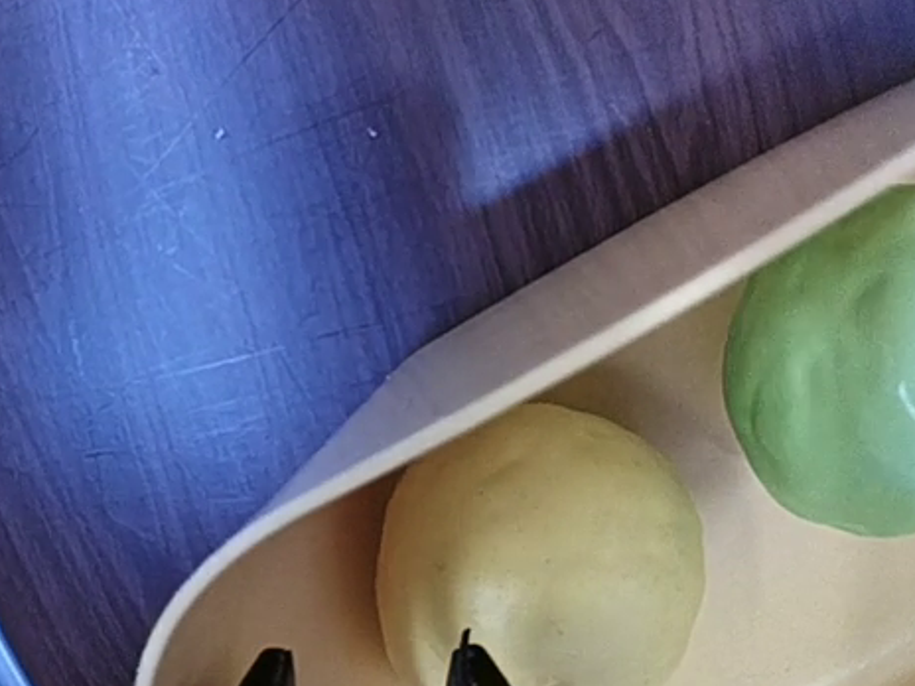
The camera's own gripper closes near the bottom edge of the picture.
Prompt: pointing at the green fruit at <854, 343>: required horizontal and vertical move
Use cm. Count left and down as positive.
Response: (-8.8, -4.4)

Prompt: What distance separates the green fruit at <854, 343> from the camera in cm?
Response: 9.8

